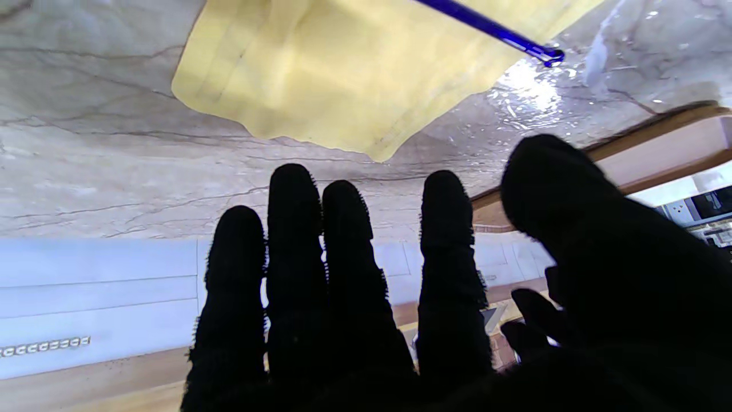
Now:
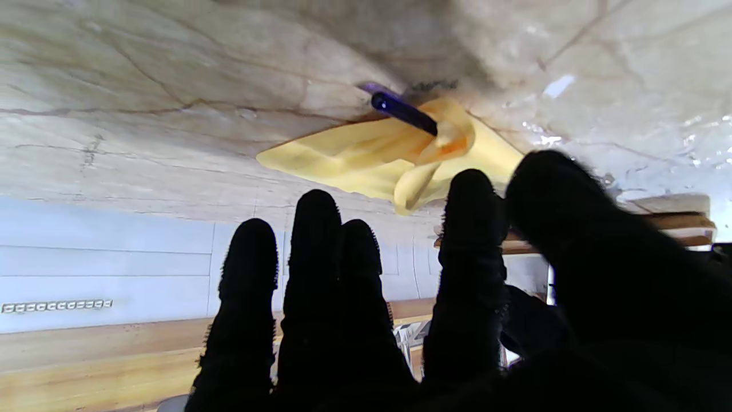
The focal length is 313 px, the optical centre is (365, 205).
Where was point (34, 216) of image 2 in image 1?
out of view
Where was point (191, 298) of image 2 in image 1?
[176, 325]
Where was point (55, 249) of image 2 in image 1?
[20, 287]
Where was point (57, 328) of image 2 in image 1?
[28, 374]
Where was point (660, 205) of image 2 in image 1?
[661, 95]
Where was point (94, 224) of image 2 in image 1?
[62, 256]
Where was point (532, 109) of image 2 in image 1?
out of view
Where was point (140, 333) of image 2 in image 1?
[124, 369]
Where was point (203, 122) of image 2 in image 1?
[69, 28]
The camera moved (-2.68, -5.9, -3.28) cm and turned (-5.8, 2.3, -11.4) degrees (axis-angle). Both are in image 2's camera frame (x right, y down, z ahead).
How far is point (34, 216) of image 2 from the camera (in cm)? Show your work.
Match in image 1: out of view, so can't triangulate
Estimated depth: about 28.9 cm
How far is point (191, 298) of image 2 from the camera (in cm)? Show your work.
Match in image 1: (176, 325)
Lens distortion: small
With the camera's turn undone = (176, 325) rotated by (5.8, -2.3, 11.4) degrees = (147, 252)
Parallax in y = 252 - 298 = -46 px
Pixels from centre = 252 - 205 = 47 px
Depth = (focal length * move down - pixels from centre * move ahead) / parallax = (313 * (-5.9) - 47 * (-3.28)) / (-46) = (-1846.7 - (-154.16)) / (-46) = -1692.54 / (-46) = 36.8 cm
